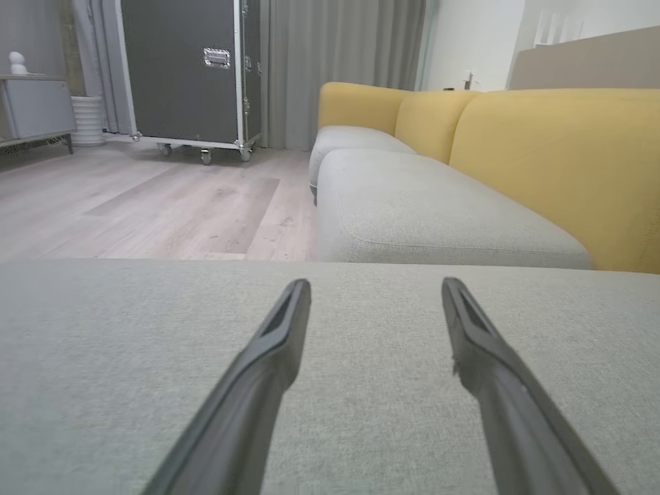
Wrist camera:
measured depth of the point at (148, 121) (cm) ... 242
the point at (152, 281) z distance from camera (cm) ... 35
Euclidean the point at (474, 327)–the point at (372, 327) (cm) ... 21
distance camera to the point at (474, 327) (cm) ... 8
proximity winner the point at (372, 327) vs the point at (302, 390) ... point at (302, 390)
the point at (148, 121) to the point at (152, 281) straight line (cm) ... 246
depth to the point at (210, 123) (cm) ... 242
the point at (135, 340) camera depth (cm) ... 26
